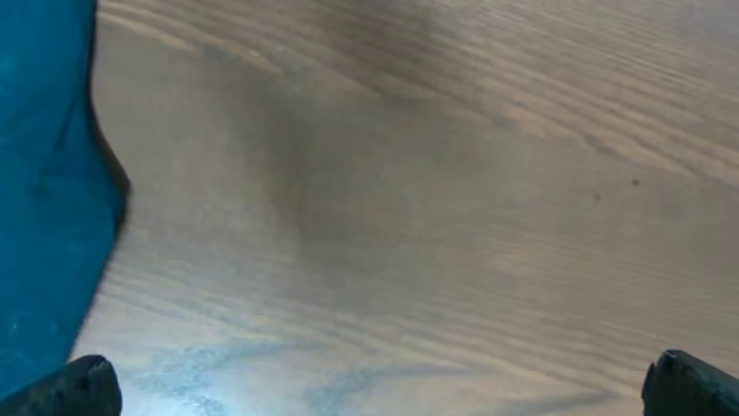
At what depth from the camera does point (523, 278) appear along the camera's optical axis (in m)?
0.412

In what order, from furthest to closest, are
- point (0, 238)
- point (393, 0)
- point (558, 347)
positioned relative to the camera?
1. point (393, 0)
2. point (558, 347)
3. point (0, 238)

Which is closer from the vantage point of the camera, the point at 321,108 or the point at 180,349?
the point at 180,349

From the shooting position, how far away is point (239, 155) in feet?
1.291

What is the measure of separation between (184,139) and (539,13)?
0.299 m

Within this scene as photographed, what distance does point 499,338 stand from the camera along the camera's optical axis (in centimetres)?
40.1

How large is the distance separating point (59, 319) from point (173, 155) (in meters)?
0.123

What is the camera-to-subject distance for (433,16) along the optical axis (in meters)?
0.439

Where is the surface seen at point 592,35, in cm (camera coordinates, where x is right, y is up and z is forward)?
(18.8, 14.5, 46.2)

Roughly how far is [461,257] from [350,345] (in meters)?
0.100

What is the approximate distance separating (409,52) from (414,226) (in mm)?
135

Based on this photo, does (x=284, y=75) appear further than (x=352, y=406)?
Yes

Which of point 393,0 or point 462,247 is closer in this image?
point 462,247

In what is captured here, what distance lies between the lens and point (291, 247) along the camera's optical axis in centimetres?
38.9

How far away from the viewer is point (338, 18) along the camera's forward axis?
1.395 ft

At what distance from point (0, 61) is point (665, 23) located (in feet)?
1.686

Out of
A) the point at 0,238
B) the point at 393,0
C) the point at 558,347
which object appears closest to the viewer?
the point at 0,238

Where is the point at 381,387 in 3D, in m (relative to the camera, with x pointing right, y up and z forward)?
(0.008, -0.120, 0.382)

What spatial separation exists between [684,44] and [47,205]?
1.673 ft

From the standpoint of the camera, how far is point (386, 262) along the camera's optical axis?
0.398 meters

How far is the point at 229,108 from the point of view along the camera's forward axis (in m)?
0.398

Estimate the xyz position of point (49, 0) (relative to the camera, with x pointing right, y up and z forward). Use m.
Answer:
(-0.215, 0.139, 0.374)

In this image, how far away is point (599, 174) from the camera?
0.439m
